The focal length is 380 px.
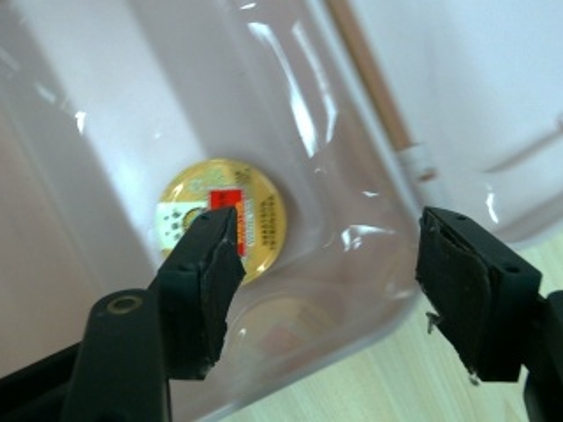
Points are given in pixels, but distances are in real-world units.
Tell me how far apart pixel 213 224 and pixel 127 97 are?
0.160 metres

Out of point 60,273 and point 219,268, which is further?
point 60,273

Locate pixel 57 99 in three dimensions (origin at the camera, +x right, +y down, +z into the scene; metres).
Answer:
(-0.127, -0.063, 0.219)

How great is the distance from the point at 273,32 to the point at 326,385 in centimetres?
21.6

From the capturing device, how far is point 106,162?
0.222 m

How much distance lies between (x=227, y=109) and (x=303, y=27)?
0.065 m

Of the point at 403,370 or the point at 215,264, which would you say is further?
the point at 403,370

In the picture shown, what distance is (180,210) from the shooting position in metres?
0.203

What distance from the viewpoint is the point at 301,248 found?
9.12 inches

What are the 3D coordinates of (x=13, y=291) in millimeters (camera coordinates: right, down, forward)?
(-155, 46, 225)

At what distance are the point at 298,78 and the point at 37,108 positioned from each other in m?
0.149

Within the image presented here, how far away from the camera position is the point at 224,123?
22.4cm

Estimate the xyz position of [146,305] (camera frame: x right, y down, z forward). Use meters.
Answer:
(-0.023, 0.016, 0.067)

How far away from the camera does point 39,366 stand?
64 millimetres

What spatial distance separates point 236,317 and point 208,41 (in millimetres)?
163

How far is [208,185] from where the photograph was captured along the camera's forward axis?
20.3 centimetres

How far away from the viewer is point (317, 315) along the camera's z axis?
9.16 inches

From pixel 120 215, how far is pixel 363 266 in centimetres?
14.7

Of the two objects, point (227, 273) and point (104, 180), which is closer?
point (227, 273)

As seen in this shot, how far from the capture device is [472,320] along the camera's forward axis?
0.246ft

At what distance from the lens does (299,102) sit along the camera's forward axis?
0.736ft
